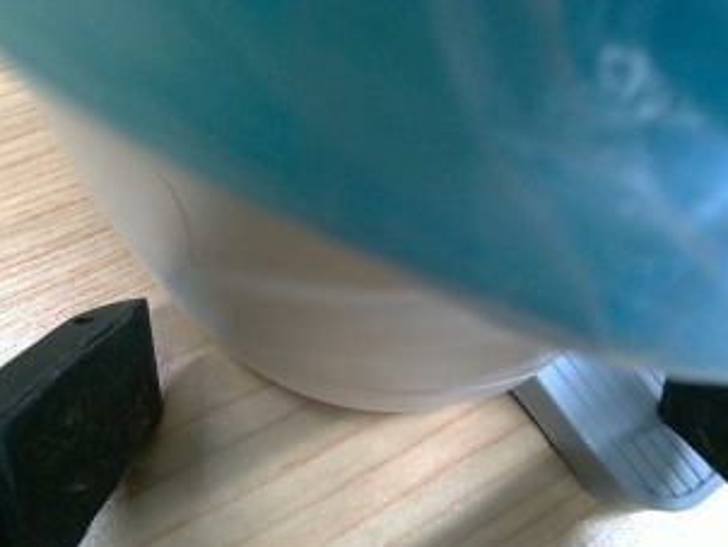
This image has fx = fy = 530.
Edge to edge, the grey pedal @ column 613, row 439 spans 1.8 cm.
The actual length of the grey pedal @ column 613, row 439 is close to 3.0 cm.
Measured from the camera, the grey pedal @ column 613, row 439 is 8.4 cm away.
